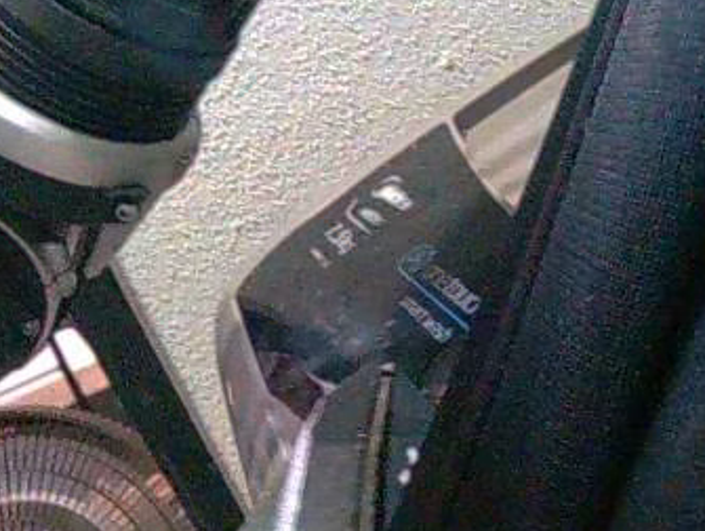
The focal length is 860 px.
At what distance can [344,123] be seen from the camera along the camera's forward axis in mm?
501

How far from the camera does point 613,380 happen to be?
0.07 m

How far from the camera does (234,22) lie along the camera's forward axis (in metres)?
0.18

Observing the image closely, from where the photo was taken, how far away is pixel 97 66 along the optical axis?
177 millimetres

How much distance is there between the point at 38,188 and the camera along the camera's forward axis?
0.19 metres

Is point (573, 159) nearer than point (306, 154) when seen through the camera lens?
Yes

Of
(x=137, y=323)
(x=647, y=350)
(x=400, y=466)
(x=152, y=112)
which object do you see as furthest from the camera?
(x=137, y=323)

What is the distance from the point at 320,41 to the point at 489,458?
43.3 centimetres

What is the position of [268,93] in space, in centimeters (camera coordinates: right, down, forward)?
(-4.6, -9.5, 48.2)

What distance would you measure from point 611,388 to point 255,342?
0.23 metres

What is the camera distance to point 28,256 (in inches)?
7.49

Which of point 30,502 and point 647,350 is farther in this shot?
point 30,502

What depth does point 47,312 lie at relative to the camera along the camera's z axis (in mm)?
206

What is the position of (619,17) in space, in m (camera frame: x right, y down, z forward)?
(0.024, -0.022, 0.076)

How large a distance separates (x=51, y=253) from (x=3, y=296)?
1.5cm

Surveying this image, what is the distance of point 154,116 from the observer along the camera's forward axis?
19.1cm

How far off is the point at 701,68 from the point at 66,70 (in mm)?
141

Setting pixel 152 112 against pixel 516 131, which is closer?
pixel 152 112

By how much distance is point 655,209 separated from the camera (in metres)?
0.07

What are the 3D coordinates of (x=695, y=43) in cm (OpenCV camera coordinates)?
(2.9, -1.9, 6.9)

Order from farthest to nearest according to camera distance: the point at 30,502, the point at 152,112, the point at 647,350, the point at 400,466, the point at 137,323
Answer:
1. the point at 30,502
2. the point at 137,323
3. the point at 152,112
4. the point at 400,466
5. the point at 647,350

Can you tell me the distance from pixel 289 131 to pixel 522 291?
421 mm
